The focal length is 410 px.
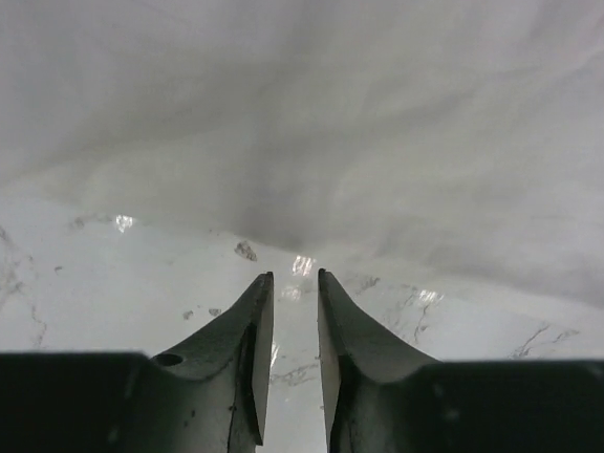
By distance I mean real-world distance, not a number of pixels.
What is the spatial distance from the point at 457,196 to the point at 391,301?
0.184ft

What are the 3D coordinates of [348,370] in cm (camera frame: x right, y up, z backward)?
(0.8, -2.4, -6.8)

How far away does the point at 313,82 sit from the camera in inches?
5.67

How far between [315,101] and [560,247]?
0.133 metres

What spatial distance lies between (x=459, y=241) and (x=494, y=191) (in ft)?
0.084

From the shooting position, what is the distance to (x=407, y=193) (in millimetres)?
167

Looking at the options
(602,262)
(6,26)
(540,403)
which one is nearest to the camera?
(540,403)

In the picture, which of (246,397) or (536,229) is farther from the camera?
(536,229)

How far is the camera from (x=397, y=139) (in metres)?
0.157

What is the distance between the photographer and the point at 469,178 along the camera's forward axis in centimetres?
16.8

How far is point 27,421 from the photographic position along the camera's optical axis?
31mm

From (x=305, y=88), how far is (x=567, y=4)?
95mm

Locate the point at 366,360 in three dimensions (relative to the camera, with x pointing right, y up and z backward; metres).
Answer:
(0.012, -0.024, -0.075)

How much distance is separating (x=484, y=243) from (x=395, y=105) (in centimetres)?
7.7

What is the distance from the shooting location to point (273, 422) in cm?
21.7

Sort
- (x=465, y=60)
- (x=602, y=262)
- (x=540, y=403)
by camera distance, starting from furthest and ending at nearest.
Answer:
(x=602, y=262) > (x=465, y=60) > (x=540, y=403)

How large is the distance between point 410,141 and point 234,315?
98 millimetres

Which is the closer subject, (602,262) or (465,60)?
(465,60)

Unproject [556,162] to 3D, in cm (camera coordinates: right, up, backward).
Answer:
(10.5, 2.7, -16.9)

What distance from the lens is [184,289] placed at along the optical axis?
0.175m

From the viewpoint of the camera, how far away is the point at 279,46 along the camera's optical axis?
0.452ft

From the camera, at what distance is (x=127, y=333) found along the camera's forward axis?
0.181 meters
